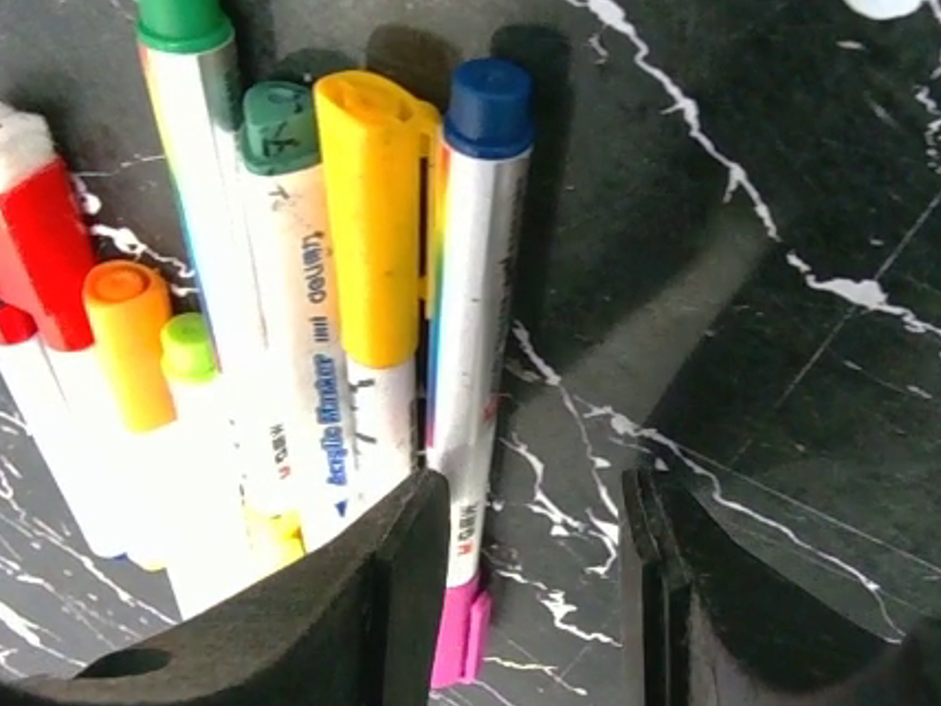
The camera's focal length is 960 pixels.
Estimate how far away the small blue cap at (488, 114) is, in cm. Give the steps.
True size ≈ 1.1 cm
Opposite edges: (488, 60), (488, 159)
Apparent size = 159 − 60 = 99 px
Distance = focal length × true size / apparent size = 960 × 1.1 / 99 = 10.7 cm
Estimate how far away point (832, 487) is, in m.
0.142
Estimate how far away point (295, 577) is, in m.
0.099
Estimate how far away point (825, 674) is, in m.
0.070
